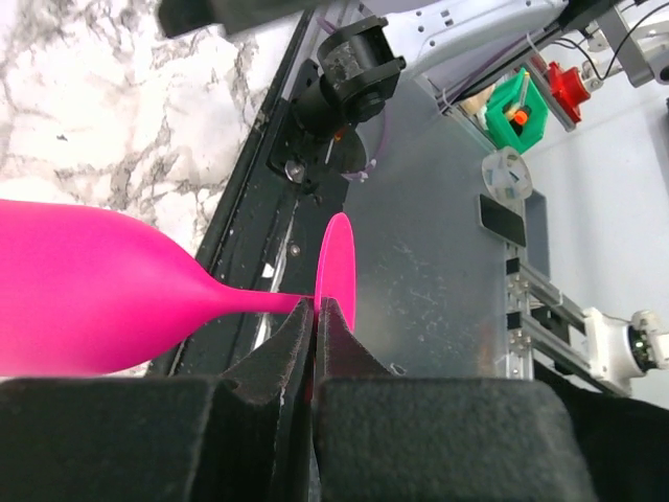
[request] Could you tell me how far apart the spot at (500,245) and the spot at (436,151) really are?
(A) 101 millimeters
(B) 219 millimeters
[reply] B
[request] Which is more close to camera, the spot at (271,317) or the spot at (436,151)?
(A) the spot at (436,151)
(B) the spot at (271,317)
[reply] B
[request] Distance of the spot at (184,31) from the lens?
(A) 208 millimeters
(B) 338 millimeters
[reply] A
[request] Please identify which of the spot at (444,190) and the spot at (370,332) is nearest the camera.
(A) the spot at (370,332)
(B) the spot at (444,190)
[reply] A
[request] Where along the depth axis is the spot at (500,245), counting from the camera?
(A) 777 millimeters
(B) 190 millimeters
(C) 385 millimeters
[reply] A
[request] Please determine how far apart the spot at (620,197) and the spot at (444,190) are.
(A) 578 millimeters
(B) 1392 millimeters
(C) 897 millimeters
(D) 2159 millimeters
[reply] D
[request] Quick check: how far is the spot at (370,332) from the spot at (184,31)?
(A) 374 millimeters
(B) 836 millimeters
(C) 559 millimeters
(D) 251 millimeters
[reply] A
